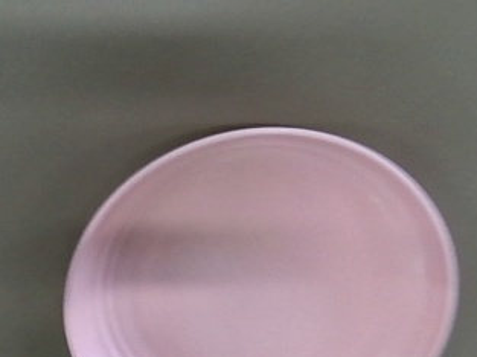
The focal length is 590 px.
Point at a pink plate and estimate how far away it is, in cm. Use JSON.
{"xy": [259, 296], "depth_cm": 32.2}
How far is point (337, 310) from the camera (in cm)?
32.7
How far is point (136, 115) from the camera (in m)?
0.283
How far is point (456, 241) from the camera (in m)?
0.317
